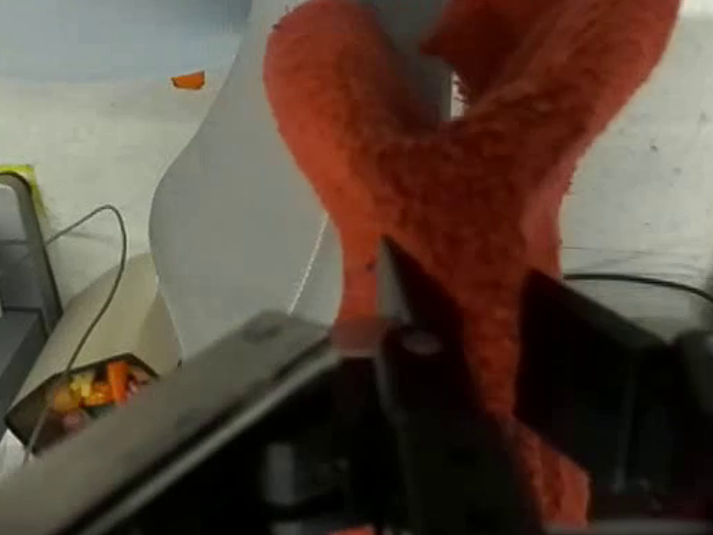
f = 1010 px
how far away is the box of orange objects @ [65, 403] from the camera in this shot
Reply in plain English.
The depth at the box of orange objects @ [65, 403] is 148.5 cm.

